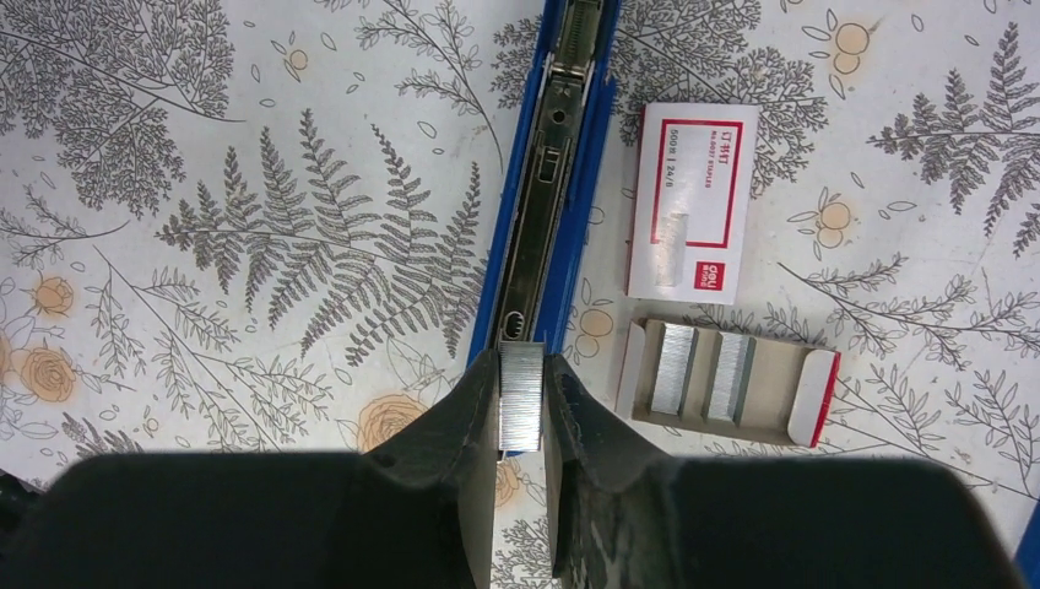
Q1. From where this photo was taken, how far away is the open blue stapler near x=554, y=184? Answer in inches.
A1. Depth: 6.9 inches.

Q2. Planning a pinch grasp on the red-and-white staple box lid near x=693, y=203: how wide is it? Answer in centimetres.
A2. Close to 3.8 centimetres.

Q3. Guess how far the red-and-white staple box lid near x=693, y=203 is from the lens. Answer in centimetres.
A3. Depth: 18.4 centimetres.

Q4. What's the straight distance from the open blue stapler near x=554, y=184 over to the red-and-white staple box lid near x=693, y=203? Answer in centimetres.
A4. Approximately 5.0 centimetres.

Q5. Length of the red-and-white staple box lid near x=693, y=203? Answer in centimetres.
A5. Roughly 6.7 centimetres at its longest.

